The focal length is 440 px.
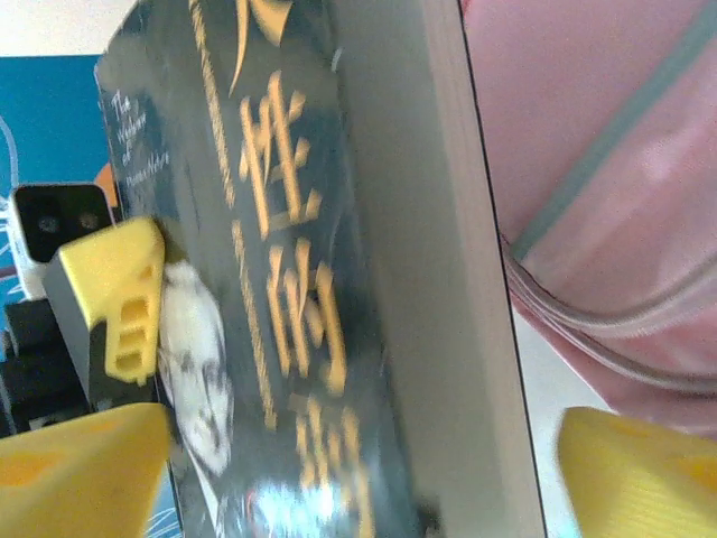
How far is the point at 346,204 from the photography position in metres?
0.076

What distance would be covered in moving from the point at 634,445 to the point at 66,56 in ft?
2.130

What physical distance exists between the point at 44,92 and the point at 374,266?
612 millimetres

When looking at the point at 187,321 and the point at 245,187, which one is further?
the point at 187,321

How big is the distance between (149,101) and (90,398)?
0.109m

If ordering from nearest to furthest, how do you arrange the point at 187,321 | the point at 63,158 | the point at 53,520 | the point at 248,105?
the point at 53,520
the point at 248,105
the point at 187,321
the point at 63,158

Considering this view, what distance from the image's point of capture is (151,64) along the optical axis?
132mm

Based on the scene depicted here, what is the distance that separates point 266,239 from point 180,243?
0.179 ft

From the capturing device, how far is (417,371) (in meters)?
0.074

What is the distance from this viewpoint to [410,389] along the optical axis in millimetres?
74

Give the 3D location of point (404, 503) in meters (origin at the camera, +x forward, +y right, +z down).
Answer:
(0.076, 0.008, 0.041)

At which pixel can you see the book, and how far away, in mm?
[304, 291], 89 mm

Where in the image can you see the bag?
(605, 147)

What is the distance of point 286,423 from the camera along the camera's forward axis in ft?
0.342

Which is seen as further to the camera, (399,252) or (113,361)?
(113,361)

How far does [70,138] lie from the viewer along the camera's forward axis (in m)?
0.533

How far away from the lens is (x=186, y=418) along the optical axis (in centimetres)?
16.0

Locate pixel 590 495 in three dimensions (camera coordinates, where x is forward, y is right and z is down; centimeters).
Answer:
(8.3, 4.5, 4.3)

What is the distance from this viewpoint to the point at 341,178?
7.6 cm
